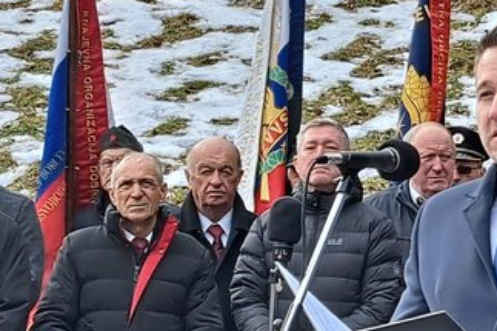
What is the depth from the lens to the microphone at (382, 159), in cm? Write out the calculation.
Edge pixels: (317, 161), (419, 161)
Physical span across the view ≈ 28.7 cm
Span in pixels = 419 - 317 = 102 px
Focal length ≈ 2670 px
Depth = focal length * physical span / span in pixels = 2670 * 28.7 / 102 = 751.3 cm
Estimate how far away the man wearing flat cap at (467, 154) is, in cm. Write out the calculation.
Edge pixels: (461, 125), (469, 181)
Physical span across the view ≈ 29.8 cm
Span in pixels = sqrt((469 - 461)^2 + (181 - 125)^2) = 57 px
Depth = focal length * physical span / span in pixels = 2670 * 29.8 / 57 = 1395.9 cm
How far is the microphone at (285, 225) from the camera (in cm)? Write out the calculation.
Edge pixels: (285, 196), (285, 262)
Physical span across the view ≈ 25.0 cm
Span in pixels = 262 - 196 = 66 px
Depth = focal length * physical span / span in pixels = 2670 * 25.0 / 66 = 1011.4 cm
